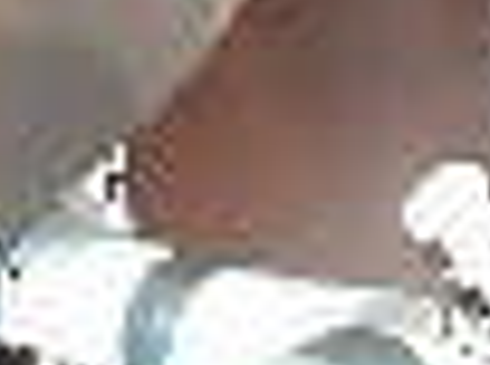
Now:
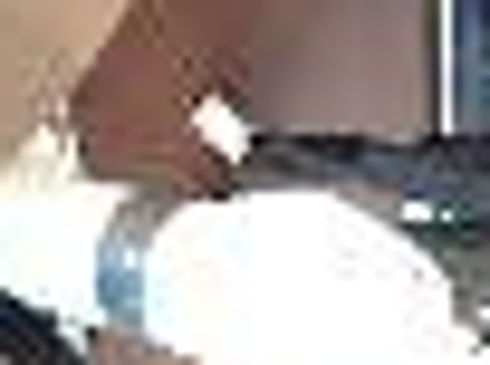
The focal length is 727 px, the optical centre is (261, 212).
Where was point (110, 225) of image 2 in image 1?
[143, 284]
